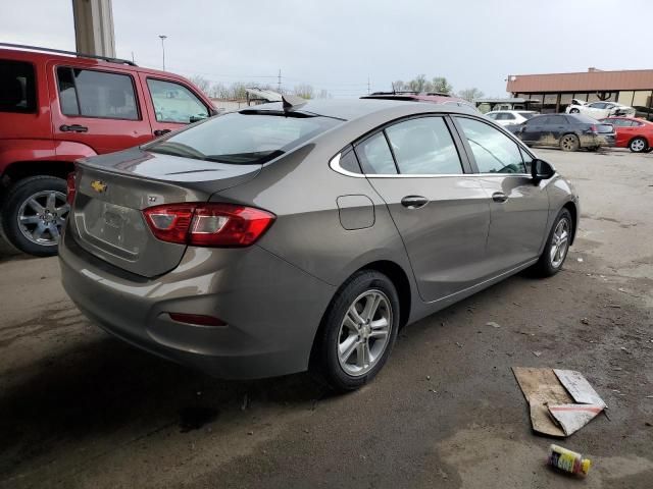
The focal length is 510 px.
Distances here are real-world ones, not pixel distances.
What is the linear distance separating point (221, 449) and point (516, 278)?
11.6 ft

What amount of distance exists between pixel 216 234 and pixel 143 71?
14.6 ft

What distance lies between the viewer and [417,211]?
2.98 m

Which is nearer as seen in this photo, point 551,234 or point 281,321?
point 281,321

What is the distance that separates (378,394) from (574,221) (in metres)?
3.35

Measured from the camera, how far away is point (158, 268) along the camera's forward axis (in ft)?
7.50

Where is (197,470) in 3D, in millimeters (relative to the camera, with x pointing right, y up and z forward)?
(-570, -998, 2273)

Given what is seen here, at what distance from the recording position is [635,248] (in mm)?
6293

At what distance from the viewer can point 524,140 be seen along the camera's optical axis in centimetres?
2042

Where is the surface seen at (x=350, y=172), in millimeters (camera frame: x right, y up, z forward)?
(125, 376, 2693)

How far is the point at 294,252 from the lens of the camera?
234 cm

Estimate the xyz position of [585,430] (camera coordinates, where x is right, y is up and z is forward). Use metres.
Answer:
(1.33, -0.96, 2.66)

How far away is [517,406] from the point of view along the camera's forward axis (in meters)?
2.84

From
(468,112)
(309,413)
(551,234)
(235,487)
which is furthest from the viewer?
(551,234)

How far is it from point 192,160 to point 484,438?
205cm

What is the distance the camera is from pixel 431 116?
3.40 m

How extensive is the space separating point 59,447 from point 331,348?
4.41 feet

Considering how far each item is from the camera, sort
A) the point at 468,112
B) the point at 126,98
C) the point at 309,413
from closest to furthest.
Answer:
the point at 309,413
the point at 468,112
the point at 126,98

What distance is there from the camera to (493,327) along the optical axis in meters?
3.88

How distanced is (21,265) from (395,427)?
13.8ft

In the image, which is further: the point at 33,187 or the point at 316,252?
the point at 33,187

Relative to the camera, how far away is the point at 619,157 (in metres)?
17.8

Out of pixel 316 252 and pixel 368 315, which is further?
pixel 368 315
